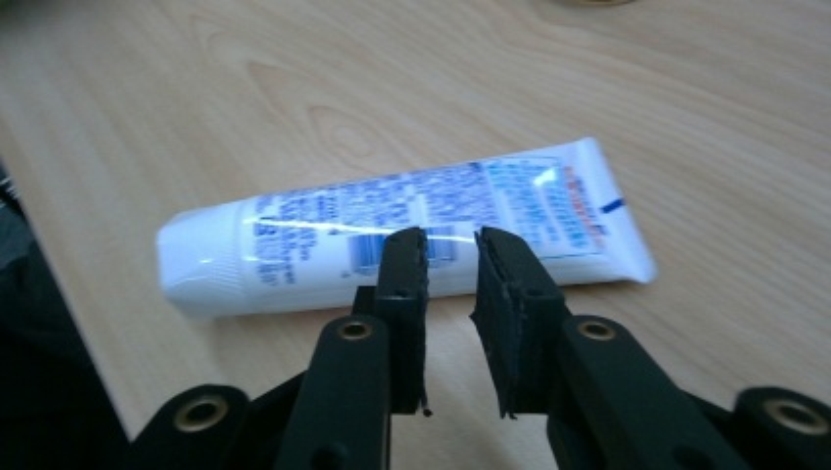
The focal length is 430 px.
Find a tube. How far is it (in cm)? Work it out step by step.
Location: (447, 206)
Edge pixels: (159, 249), (626, 209)
Size in the image = sqrt((626 - 159)^2 + (249 - 209)^2) = 469 px
Physical size: about 15.9 cm
Distance from the camera = focal length * physical size / size in the image = 430 * 15.9 / 469 = 14.6 cm
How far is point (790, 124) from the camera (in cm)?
16.8
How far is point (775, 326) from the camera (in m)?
0.13
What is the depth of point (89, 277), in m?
0.17
